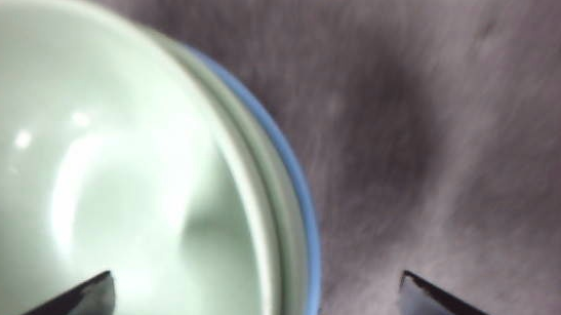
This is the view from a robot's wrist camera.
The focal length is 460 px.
the pale green bowl near [80, 158] distance from fingertips (cm) = 9.0
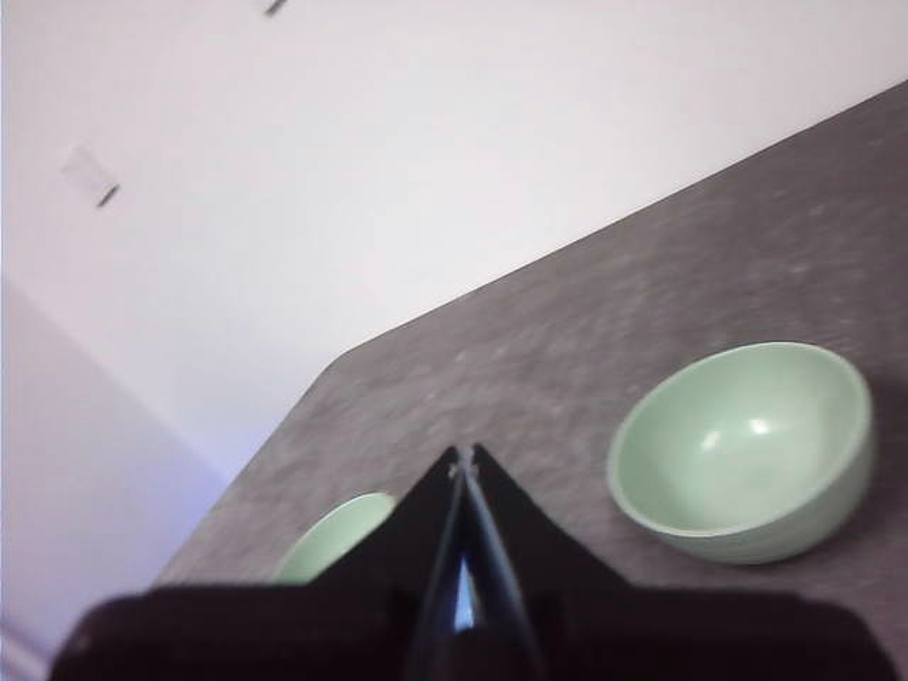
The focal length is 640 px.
the pale green bowl near [742, 460] distance from fingertips (cm) = 31.0
